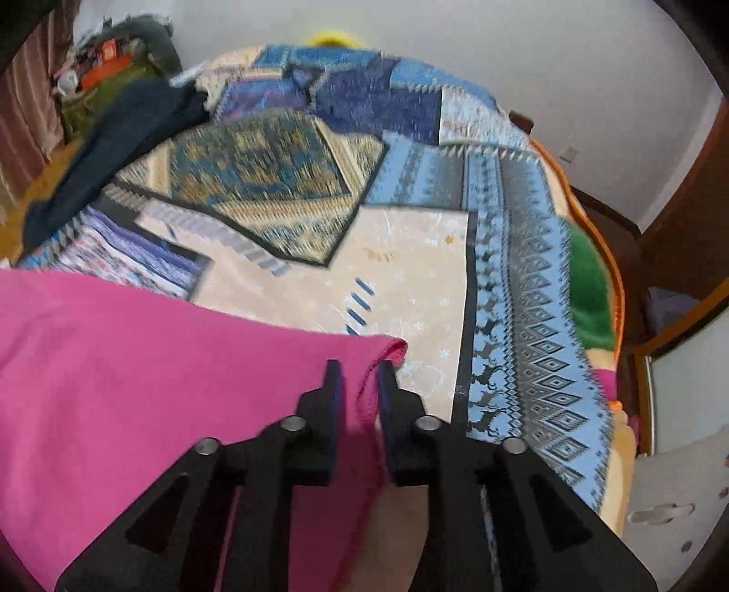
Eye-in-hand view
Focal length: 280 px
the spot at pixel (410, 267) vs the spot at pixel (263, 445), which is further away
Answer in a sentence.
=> In terms of distance to the camera, between the spot at pixel (410, 267) and the spot at pixel (263, 445) the larger belongs to the spot at pixel (410, 267).
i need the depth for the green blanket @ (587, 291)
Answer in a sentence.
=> The depth of the green blanket @ (587, 291) is 16.5 centimeters.
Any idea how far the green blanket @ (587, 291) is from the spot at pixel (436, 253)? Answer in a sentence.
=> Measured in 3D, the distance from the green blanket @ (587, 291) to the spot at pixel (436, 253) is 13.0 centimeters.
